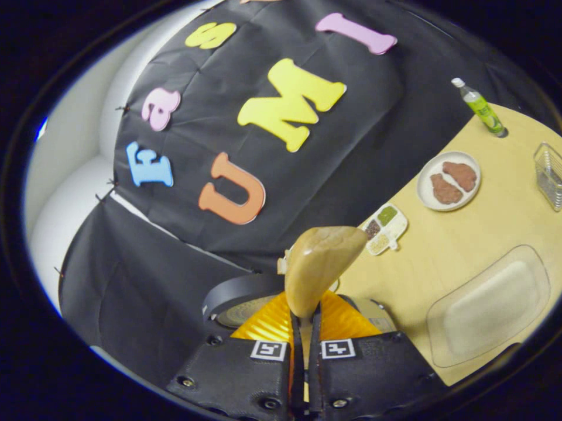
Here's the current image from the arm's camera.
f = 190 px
the point at <183, 317> camera depth (inches) = 32.7
the point at <270, 117> depth (inches) = 24.0
Euclidean the point at <270, 117>–the spoon located at <319, 266> (inches) = 26.6
less depth (the spoon located at <319, 266> vs the point at <228, 190>) = spoon located at <319, 266>
farther-by the point at <172, 152> vs the point at <423, 158> (inches) = 7.0
